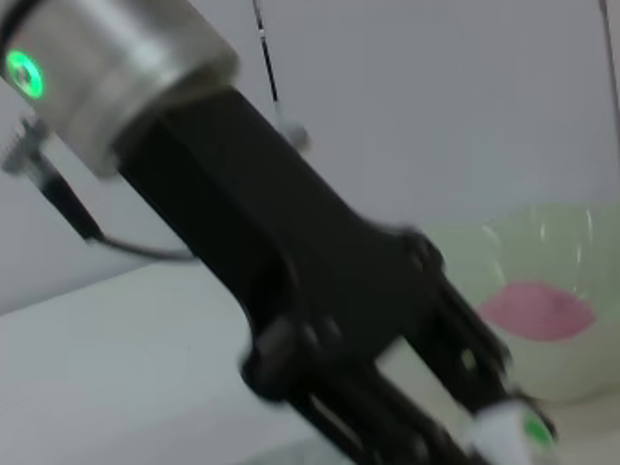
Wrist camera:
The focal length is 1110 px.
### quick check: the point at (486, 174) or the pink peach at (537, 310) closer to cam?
pink peach at (537, 310)

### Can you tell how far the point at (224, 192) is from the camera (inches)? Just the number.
13

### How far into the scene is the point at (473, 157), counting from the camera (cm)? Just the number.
83

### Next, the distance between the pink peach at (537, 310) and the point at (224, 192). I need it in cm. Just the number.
27

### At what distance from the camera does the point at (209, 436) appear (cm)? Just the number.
59

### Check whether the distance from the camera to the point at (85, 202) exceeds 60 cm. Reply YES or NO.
YES

